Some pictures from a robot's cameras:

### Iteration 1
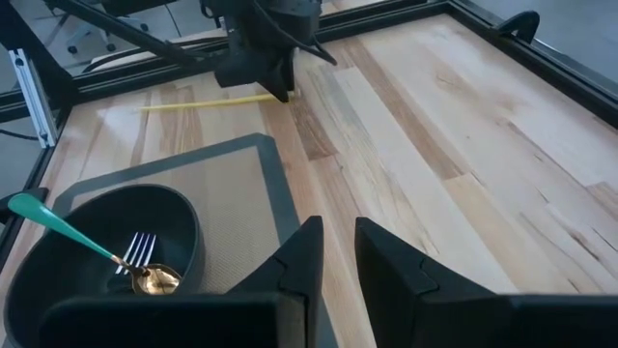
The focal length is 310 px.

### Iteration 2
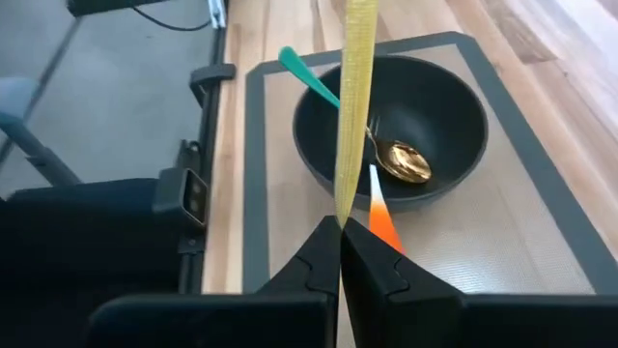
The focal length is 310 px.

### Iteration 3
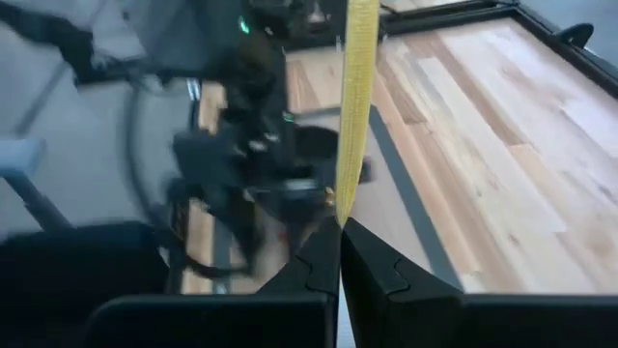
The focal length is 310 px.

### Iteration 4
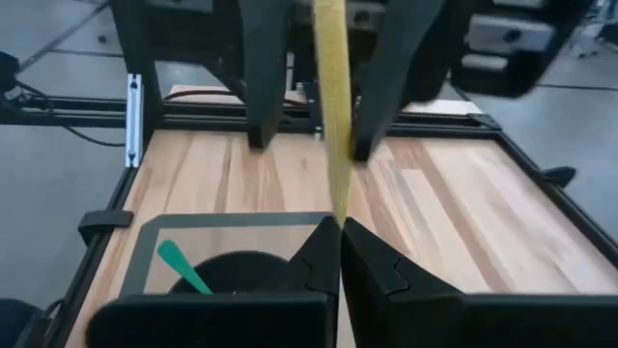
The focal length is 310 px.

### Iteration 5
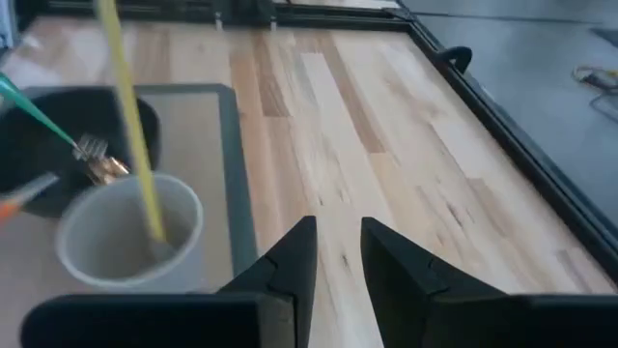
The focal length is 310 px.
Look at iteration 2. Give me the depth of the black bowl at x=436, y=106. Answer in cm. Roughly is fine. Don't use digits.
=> twenty-eight centimetres
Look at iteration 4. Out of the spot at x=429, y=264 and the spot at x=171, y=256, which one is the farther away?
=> the spot at x=429, y=264
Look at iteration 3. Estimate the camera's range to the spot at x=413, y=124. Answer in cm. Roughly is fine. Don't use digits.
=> fifty-three centimetres
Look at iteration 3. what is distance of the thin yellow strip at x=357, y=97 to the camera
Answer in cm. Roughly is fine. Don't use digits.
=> nine centimetres
